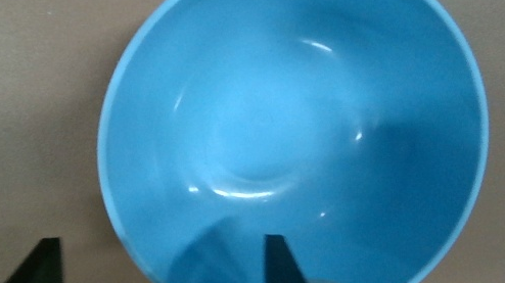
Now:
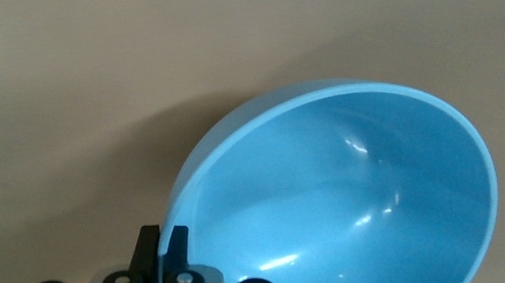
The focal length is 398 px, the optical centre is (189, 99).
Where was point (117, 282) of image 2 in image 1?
on the gripper
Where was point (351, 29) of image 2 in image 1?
out of view
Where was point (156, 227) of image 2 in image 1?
on the gripper
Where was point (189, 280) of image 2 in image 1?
on the gripper
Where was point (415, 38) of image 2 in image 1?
out of view
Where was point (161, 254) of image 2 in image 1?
on the gripper
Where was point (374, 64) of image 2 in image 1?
out of view
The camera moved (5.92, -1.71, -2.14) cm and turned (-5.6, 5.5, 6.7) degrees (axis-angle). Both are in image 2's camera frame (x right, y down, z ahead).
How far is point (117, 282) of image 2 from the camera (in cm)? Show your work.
In image 1: it moves with the camera, so can't triangulate
Estimated depth: about 11.7 cm
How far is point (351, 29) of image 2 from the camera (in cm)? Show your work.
In image 1: out of view, so can't triangulate
Estimated depth: about 22.3 cm
